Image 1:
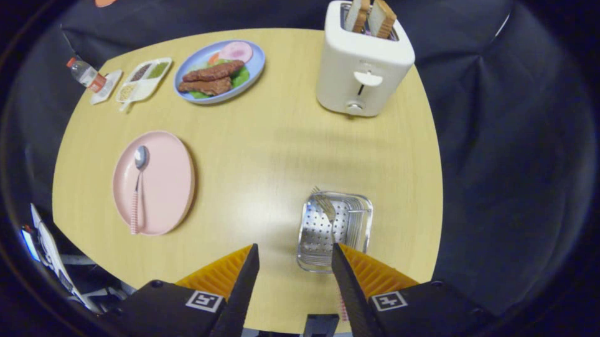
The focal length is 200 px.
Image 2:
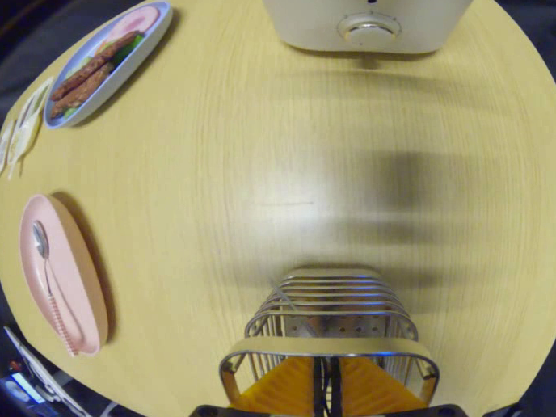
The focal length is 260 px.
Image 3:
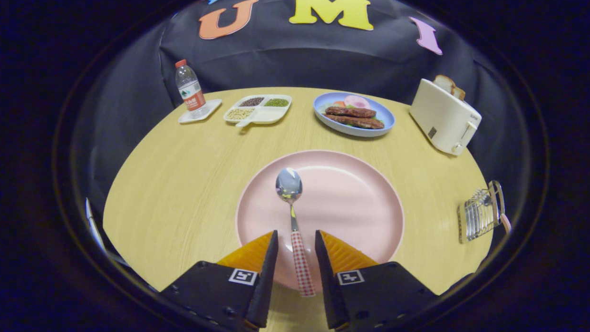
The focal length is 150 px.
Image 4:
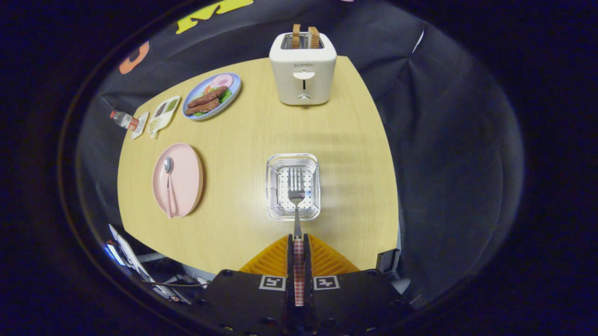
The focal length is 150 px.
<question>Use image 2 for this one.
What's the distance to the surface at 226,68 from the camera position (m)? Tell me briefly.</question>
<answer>Looks like 0.194 m.</answer>
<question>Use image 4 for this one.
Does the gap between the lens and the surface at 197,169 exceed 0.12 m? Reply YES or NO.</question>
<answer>YES</answer>
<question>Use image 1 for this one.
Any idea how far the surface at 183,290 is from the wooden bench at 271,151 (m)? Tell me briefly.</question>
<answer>Around 0.285 m, point to point.</answer>
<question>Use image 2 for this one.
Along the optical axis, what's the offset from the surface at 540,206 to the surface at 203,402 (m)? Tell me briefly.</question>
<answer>0.058 m behind.</answer>
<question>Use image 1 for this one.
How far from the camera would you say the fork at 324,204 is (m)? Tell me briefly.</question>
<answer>Looks like 0.285 m.</answer>
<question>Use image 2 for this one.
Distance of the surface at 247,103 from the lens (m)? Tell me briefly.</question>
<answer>Looks like 0.190 m.</answer>
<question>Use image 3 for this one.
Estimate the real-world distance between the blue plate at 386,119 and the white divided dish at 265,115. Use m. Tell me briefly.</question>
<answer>approx 0.304 m</answer>
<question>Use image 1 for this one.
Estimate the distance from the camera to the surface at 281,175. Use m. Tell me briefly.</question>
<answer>0.318 m from the camera.</answer>
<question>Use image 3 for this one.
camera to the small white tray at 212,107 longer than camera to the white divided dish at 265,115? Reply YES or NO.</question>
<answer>YES</answer>
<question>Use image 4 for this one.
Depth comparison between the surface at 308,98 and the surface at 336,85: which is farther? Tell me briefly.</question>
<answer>The surface at 336,85 is farther.</answer>
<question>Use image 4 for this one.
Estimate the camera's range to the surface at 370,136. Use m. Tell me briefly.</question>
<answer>That's 0.330 m.</answer>
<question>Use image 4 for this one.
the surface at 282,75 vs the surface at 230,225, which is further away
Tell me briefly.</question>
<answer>That's the surface at 230,225.</answer>
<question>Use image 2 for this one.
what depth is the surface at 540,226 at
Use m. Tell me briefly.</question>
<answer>The camera is 0.132 m from the surface at 540,226.</answer>
